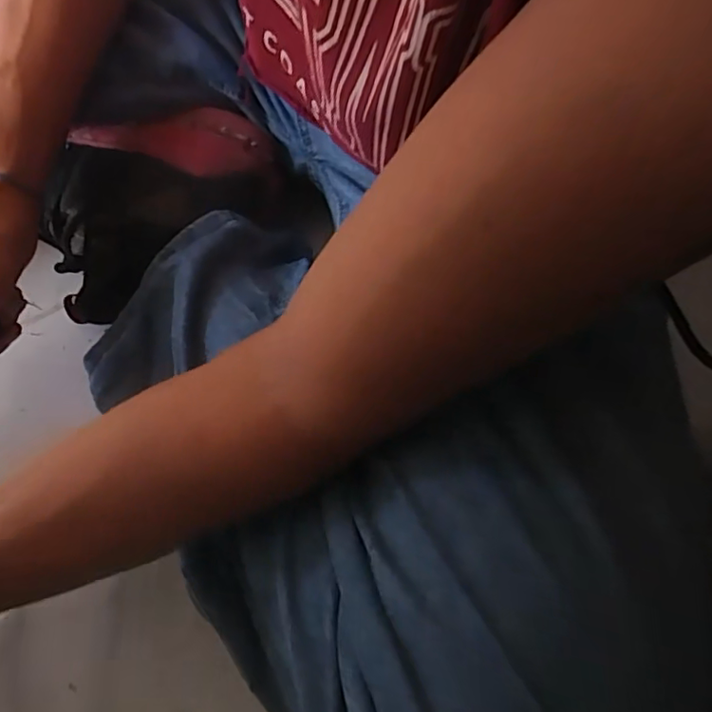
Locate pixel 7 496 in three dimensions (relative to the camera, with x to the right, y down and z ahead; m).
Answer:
(-0.160, 0.065, 0.226)

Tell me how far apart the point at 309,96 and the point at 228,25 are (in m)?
0.153

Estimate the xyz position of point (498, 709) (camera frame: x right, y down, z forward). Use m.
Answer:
(0.043, 0.113, 0.181)

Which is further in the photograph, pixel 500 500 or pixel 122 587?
pixel 122 587

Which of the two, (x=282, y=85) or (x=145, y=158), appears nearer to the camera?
(x=282, y=85)

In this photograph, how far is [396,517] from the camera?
22.3 centimetres

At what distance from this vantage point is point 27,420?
37.4 cm

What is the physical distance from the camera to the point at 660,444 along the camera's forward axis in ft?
0.826

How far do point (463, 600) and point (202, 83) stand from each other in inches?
14.25

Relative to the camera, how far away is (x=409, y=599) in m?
0.205

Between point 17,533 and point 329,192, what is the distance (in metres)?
0.285

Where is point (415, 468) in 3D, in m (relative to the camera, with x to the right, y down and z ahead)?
(0.022, 0.047, 0.231)

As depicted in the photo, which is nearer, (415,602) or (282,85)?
(415,602)

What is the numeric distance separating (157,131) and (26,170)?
0.337 feet

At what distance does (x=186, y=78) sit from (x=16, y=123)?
0.118 metres

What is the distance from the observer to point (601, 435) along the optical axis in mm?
239

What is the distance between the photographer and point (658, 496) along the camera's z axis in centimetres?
23.8

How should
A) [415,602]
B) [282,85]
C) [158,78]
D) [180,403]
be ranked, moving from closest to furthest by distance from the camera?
1. [415,602]
2. [180,403]
3. [282,85]
4. [158,78]

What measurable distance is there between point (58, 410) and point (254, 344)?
9.00 inches

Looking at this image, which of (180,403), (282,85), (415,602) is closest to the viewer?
(415,602)

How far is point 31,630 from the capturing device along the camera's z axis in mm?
286

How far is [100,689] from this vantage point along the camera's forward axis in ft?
0.935

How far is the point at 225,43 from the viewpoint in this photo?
38.6 centimetres
